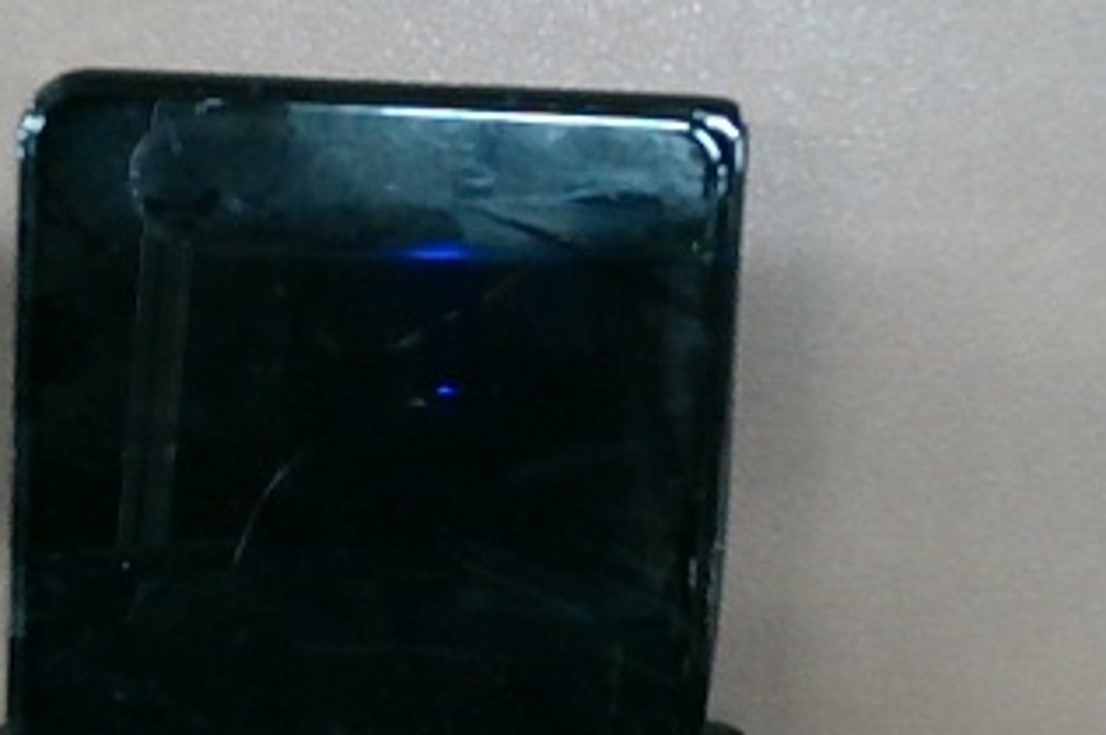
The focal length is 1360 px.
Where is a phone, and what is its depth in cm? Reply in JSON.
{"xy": [379, 351], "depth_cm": 13.1}
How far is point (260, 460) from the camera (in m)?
0.133
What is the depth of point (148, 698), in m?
0.135
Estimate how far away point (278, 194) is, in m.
0.130
